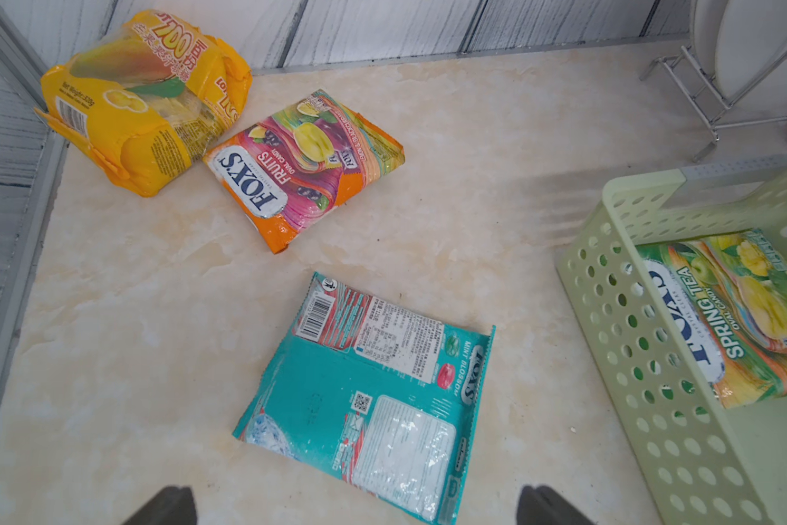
Operator: Should someone behind the camera, looking the same way, grab the pale green basket at pixel (739, 468) with their left or right hand to avoid reaching across their body?
A. right
B. left
Robot: A
Operator: If the puffy yellow bag at pixel (145, 97) were pushed sideways toward the image's nearest edge, would it go left or right?
A. left
B. right
Robot: A
